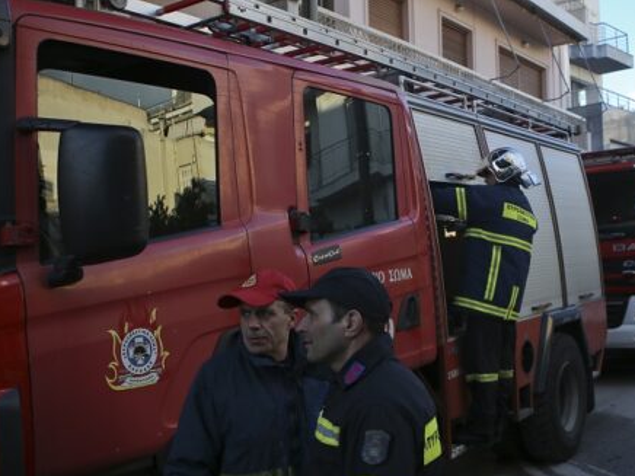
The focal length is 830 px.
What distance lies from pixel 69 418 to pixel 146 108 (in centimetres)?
118

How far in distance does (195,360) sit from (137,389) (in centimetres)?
27

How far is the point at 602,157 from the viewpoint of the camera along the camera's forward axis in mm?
10574

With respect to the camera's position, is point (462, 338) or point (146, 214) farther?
point (462, 338)

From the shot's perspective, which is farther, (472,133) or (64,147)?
(472,133)

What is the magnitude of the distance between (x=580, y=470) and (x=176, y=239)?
444cm

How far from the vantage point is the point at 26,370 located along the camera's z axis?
2580 millimetres

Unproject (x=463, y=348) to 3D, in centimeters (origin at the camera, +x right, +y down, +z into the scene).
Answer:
(84, 64, 474)

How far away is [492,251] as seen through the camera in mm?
4663

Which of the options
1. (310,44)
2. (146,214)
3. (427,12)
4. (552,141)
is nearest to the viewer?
(146,214)

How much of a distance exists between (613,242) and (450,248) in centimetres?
587

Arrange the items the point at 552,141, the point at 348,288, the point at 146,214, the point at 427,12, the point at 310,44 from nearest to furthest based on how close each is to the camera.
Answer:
1. the point at 348,288
2. the point at 146,214
3. the point at 310,44
4. the point at 552,141
5. the point at 427,12

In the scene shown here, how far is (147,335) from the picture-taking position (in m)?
2.91

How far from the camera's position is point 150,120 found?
3145 mm

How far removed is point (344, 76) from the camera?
4.13m

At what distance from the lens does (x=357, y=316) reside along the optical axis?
207cm

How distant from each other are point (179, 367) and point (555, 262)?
399cm

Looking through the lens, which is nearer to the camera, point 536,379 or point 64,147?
point 64,147

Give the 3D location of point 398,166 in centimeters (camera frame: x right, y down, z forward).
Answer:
(43, -38, 439)

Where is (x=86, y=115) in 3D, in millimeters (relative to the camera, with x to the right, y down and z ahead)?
(-819, -435, 2946)

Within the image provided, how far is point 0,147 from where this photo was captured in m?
2.59

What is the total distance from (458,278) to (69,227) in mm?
2808

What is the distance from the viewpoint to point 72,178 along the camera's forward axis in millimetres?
2423
